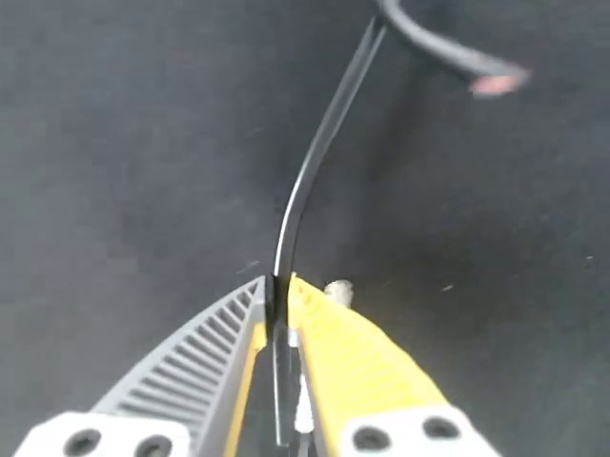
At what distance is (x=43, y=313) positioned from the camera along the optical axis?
0.614 ft

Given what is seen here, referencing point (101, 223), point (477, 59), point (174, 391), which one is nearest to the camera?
point (174, 391)

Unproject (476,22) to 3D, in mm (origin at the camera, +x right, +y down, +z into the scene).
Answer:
(61, -72, 152)

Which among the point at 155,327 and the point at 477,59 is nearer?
the point at 477,59

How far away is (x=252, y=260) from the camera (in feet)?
0.577

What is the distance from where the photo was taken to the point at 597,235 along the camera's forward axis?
0.159 meters

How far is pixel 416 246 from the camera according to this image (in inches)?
6.60

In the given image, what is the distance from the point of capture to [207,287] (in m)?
0.180

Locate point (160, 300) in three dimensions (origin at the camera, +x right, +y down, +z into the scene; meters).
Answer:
(-0.060, 0.031, 0.182)

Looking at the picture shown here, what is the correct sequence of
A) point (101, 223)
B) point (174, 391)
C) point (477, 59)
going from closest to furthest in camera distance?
point (174, 391) → point (477, 59) → point (101, 223)

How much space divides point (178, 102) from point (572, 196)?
0.152 m

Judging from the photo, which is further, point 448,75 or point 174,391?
point 448,75

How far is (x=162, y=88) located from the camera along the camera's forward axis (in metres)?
0.168

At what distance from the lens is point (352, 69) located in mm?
150

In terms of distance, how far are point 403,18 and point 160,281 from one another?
137mm

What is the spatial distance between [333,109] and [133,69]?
0.268 feet

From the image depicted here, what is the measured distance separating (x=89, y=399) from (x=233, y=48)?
16.2 cm

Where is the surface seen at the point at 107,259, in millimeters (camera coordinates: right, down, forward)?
(-82, 13, 181)

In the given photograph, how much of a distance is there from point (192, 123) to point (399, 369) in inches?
4.84

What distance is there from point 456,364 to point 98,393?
154 mm

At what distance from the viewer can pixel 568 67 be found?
0.153 m

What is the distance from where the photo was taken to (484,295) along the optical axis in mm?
168

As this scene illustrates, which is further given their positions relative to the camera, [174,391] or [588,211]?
[588,211]
